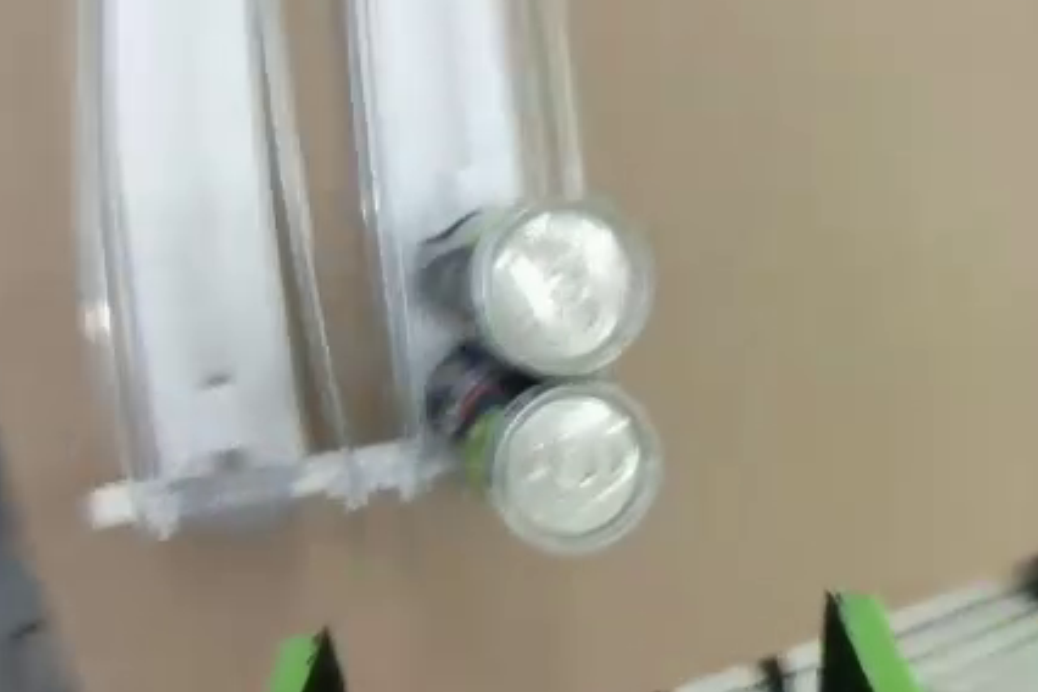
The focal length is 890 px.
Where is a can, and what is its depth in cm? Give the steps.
Position in the image: (547, 278)
Opposite edges: (530, 204), (543, 374)
Size in the image = √((543 - 530)² + (374 - 204)²) = 170 px
True size ≈ 5.1 cm
Depth = focal length · true size / size in the image = 890 · 5.1 / 170 = 26.7 cm
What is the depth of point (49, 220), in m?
0.350
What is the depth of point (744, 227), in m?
0.448
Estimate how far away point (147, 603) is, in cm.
37.8
